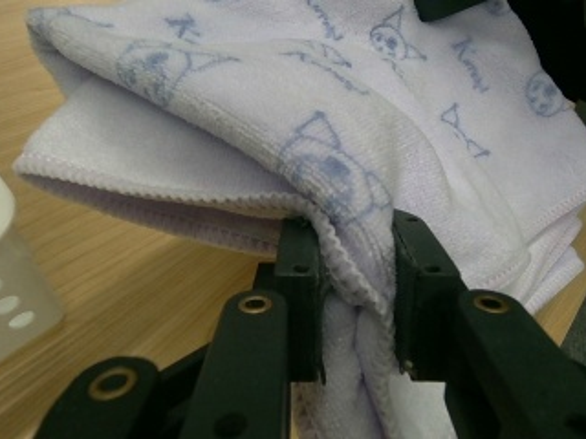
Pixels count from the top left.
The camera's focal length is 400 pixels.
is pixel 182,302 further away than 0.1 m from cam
Yes

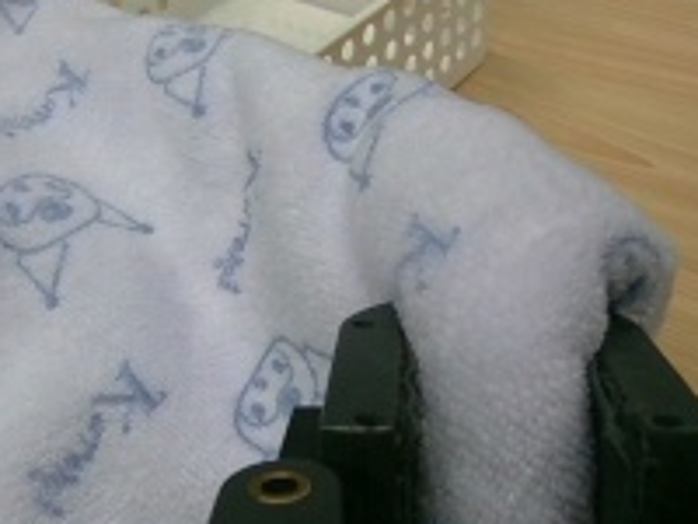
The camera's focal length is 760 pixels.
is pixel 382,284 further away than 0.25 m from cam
No

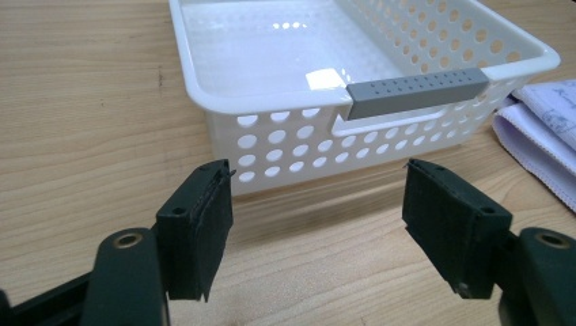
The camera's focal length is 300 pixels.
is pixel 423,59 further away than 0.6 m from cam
No

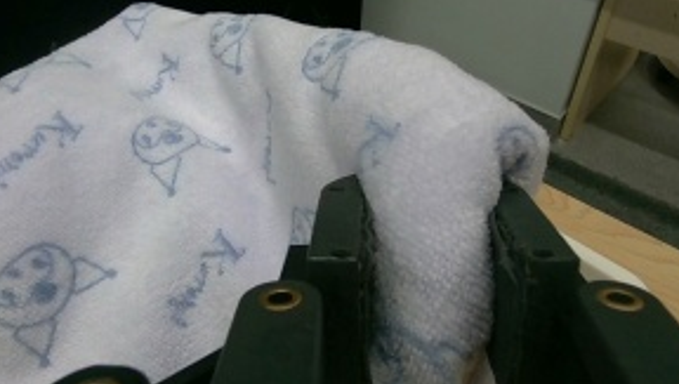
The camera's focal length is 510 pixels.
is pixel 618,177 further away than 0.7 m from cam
Yes

